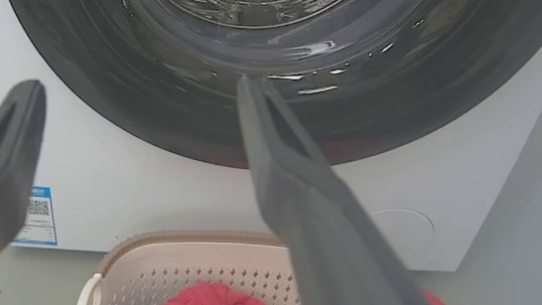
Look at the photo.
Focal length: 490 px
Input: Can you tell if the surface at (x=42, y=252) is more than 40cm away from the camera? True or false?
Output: True.
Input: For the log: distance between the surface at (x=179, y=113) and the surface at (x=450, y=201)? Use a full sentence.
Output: Going straight from the surface at (x=179, y=113) to the surface at (x=450, y=201) covers 35.2cm.
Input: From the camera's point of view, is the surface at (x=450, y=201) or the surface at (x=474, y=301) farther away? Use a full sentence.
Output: For the surface at (x=474, y=301) versus the surface at (x=450, y=201), the deeper object is the surface at (x=474, y=301).
